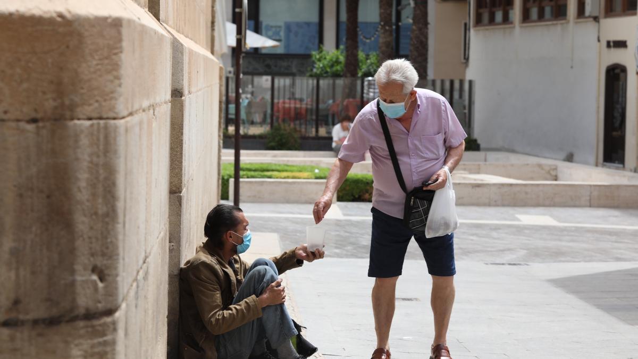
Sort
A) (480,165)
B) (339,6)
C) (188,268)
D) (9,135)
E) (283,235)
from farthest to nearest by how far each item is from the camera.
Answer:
(339,6)
(480,165)
(283,235)
(188,268)
(9,135)

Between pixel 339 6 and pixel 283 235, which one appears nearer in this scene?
pixel 283 235

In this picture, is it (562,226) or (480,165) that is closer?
(562,226)

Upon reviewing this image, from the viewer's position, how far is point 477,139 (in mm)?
29016

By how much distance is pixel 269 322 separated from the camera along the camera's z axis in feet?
15.0

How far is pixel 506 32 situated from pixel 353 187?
1343cm

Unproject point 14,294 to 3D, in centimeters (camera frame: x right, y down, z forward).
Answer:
(-66, 25, 215)

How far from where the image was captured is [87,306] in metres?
2.21

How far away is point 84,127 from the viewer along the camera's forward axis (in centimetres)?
214

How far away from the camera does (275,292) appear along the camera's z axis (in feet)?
14.6

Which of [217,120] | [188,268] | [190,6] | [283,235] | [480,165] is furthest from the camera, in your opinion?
[480,165]

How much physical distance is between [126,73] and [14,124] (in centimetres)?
30

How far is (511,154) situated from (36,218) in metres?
20.1

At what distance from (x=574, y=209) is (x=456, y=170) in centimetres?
422

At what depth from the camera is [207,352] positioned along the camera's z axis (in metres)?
4.42

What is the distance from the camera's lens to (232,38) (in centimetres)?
2317

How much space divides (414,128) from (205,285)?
1.39 m

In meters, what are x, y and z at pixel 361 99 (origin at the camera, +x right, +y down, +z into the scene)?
(1.13, -2.11, 26.44)

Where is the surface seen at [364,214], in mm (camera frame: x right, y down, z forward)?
(635, 477, 13766)

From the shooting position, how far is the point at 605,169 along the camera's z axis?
1730cm

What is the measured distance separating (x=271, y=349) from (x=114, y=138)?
8.66 ft

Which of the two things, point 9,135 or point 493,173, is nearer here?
point 9,135

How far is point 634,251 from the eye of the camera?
10.8 metres
